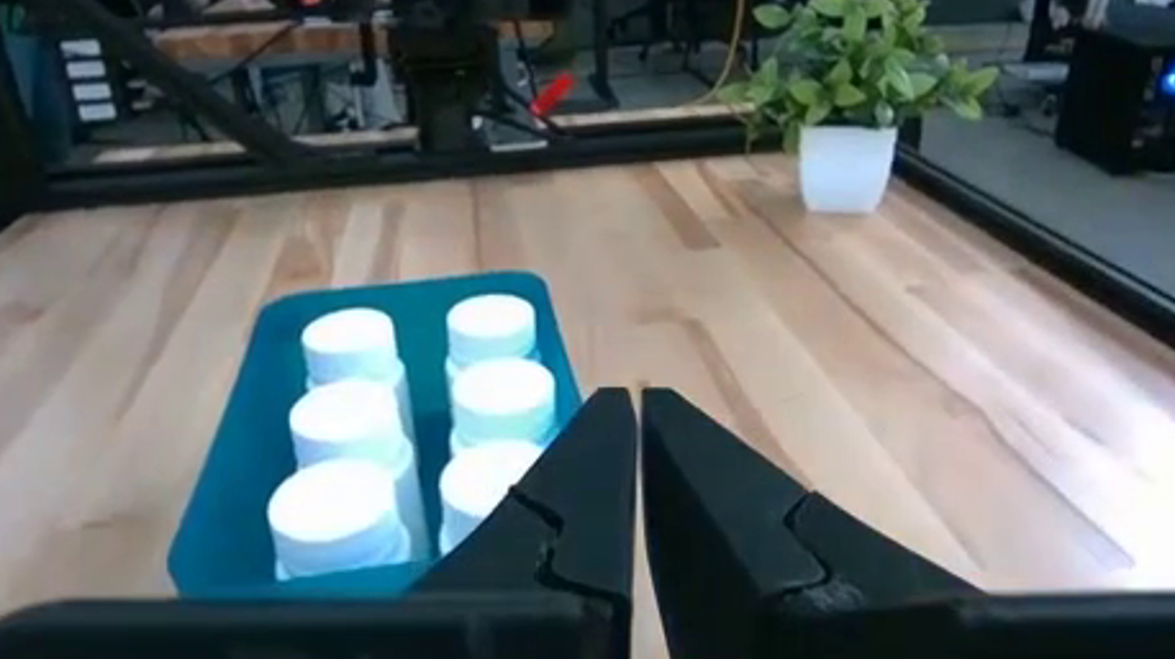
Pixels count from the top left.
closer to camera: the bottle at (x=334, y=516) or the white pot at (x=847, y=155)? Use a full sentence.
Of the bottle at (x=334, y=516) and the white pot at (x=847, y=155), the camera is closer to the bottle.
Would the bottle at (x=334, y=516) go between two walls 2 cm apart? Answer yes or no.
no
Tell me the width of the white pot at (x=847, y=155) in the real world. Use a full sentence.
The breadth of the white pot at (x=847, y=155) is about 6.1 cm.
